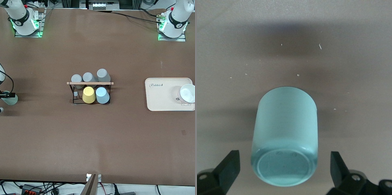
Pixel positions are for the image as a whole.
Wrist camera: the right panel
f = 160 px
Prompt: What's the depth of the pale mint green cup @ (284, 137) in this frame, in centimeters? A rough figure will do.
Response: About 12 cm.

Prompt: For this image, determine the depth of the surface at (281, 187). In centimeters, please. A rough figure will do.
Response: About 27 cm.

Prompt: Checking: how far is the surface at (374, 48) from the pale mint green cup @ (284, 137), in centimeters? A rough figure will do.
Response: About 13 cm.

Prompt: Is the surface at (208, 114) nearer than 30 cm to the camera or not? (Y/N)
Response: Y.

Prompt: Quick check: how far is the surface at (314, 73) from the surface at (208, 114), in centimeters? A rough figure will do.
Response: About 14 cm.

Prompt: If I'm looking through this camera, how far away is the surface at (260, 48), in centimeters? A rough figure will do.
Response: About 17 cm.

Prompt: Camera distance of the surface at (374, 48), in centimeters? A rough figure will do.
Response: About 17 cm.

